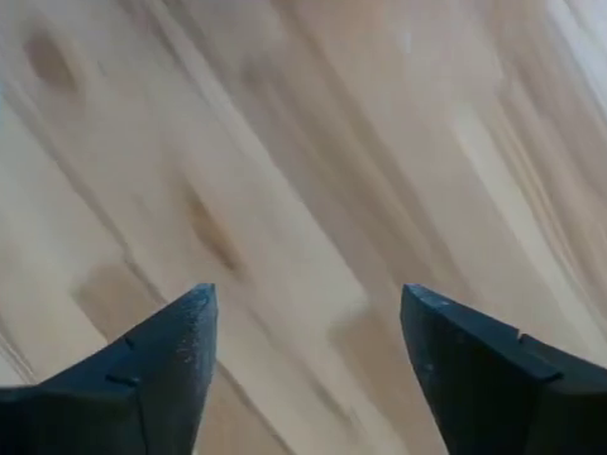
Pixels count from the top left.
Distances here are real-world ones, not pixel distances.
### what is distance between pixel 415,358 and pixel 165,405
Approximately 5.9 centimeters.

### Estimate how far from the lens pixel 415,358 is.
Approximately 9.9 centimeters.

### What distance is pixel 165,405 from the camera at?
Approximately 6.7 centimeters.

